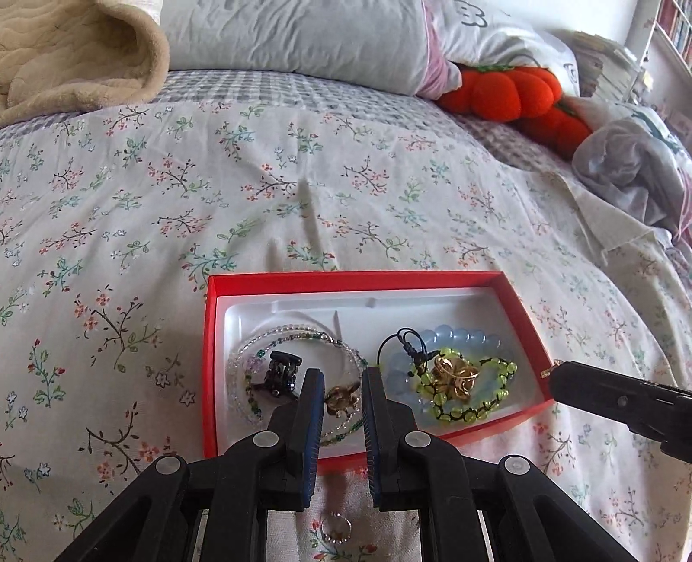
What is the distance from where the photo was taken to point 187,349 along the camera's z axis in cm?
17.4

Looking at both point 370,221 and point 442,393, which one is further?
point 370,221

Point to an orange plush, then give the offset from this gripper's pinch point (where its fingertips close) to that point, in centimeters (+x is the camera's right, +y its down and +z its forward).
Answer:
(510,93), offset (37.9, -49.4, 42.7)

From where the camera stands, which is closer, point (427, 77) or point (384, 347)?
point (384, 347)

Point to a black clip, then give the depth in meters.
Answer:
[281, 376], 0.128 meters

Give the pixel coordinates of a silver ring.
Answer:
(335, 527)

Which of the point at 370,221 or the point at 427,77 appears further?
the point at 427,77

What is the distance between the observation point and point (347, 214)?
0.302 meters

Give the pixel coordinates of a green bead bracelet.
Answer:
[497, 368]

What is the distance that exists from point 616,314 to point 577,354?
0.129m

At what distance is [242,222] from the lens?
26.7cm

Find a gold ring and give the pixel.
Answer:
[341,398]

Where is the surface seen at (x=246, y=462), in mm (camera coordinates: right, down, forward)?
(-25, 43, 68)

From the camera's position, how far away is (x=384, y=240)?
274mm

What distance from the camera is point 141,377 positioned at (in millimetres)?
152

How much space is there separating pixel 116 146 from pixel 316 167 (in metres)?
0.257

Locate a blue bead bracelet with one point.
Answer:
[450, 337]

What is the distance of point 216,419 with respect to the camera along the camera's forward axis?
11.6 centimetres

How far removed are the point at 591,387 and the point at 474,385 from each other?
0.061 meters

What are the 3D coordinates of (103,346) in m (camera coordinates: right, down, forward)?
(-0.156, 0.035, 0.157)

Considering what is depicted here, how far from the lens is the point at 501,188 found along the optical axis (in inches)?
15.89

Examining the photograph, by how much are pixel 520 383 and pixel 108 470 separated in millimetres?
233

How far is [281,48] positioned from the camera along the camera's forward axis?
0.480 meters
